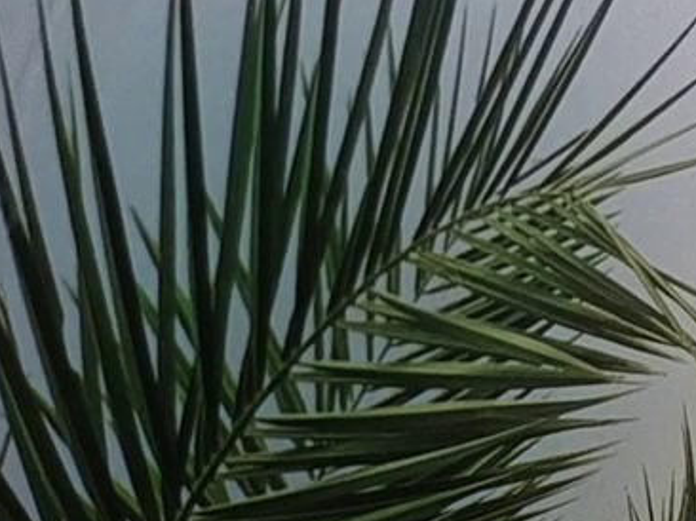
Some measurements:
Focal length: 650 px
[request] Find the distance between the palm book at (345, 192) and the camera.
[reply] Roughly 7.6 cm
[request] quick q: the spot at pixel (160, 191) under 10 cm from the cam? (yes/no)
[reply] Yes
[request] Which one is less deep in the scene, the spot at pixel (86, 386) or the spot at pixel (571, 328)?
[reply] The spot at pixel (86, 386)
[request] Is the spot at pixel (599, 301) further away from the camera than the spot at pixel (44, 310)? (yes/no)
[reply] Yes
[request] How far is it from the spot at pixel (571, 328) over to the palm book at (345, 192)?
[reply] Roughly 4.1 cm
